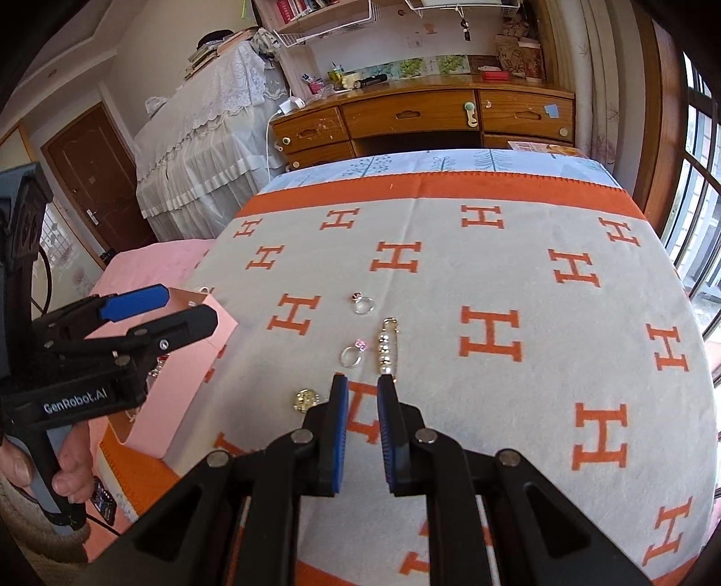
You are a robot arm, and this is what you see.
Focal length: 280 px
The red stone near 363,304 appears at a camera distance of 23.6cm.
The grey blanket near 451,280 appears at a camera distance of 22.6cm.
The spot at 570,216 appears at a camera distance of 23.2cm.
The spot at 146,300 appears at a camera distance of 16.3cm.
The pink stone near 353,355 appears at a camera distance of 20.7cm.
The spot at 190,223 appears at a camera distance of 147.0cm.
